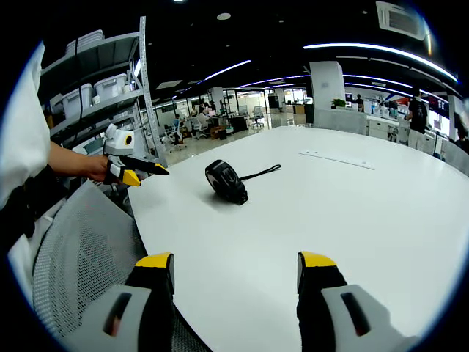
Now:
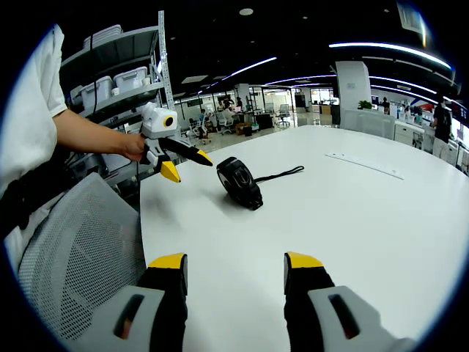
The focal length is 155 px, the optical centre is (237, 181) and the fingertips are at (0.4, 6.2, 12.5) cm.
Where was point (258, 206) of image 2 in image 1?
[244, 201]
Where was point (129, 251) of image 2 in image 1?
[130, 253]
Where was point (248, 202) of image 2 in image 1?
[236, 198]
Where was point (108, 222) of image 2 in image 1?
[107, 228]
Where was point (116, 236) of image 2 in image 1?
[117, 240]
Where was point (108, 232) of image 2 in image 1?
[109, 237]
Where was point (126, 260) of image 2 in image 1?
[130, 261]
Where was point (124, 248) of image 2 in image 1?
[126, 251]
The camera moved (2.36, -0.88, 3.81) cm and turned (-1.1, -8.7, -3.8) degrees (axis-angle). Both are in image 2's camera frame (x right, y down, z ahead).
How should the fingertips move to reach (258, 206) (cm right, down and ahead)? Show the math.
Match in image 1: (244, 201)
Lens distortion: small
Without the rotation = (244, 201) rotated by (1.1, 8.7, 3.8) degrees = (267, 200)
Parallax in x = 267 - 258 = 9 px, too small to triangulate
Depth by eye: about 28.5 cm
Right of the camera = (x - centre x) * depth / focal length = (258 - 237) * 28.5 / 155 = 3.9 cm
Down from the camera = (y - centre y) * depth / focal length = (206 - 181) * 28.5 / 155 = 4.6 cm
Offset = (right, down, depth) - fingertips = (3.9, 4.6, 28.5) - (0.4, 6.2, 12.5) = (3.5, -1.6, 16.0) cm
Would the fingertips close on that exact spot? no
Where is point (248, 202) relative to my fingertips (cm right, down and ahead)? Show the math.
Match in image 1: (236, 198)
Lens distortion: too large to triangulate
Depth by eye: about 28.3 cm
Right of the camera = (x - centre x) * depth / focal length = (248 - 237) * 28.3 / 155 = 2.0 cm
Down from the camera = (y - centre y) * depth / focal length = (202 - 181) * 28.3 / 155 = 3.8 cm
Offset = (right, down, depth) - fingertips = (2.0, 3.8, 28.3) - (0.4, 6.2, 12.5) = (1.6, -2.4, 15.8) cm
Would the fingertips close on that exact spot? no
